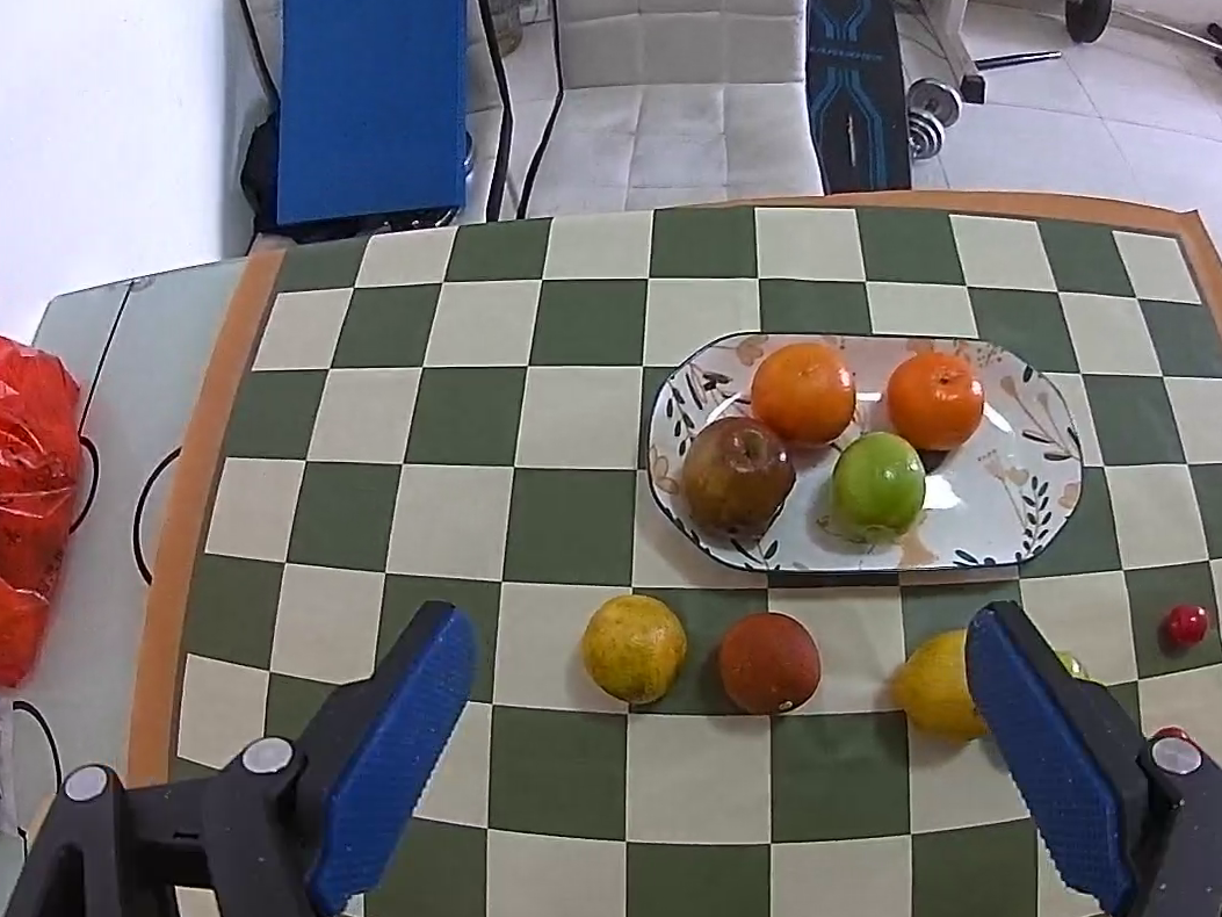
<question>Which is shorter in length in real life, the speckled yellow citrus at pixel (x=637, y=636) or the oval patterned plate at pixel (x=998, y=500)?
Options: the speckled yellow citrus | the oval patterned plate</question>
<answer>the speckled yellow citrus</answer>
<question>I need the speckled yellow citrus at the oval patterned plate at pixel (x=998, y=500). Do I move it left or right in the picture?
Options: left | right</question>
<answer>right</answer>
